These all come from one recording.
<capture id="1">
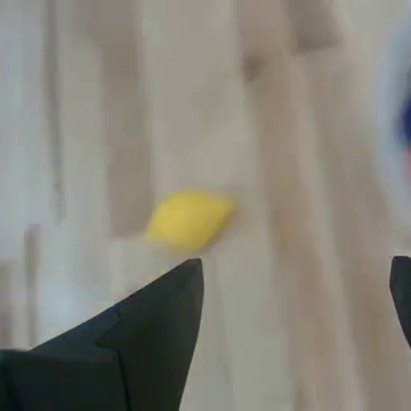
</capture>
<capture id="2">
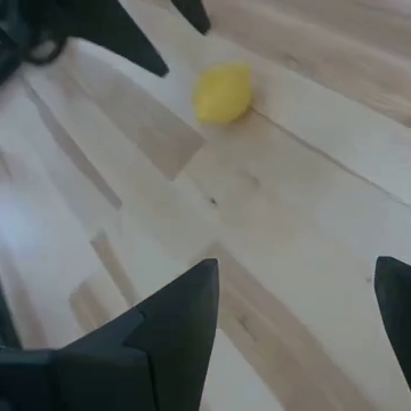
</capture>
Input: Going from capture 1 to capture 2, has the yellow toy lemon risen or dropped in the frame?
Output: risen
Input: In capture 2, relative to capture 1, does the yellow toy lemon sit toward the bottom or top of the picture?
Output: top
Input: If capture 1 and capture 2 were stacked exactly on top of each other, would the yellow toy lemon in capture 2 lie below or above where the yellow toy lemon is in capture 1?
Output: above
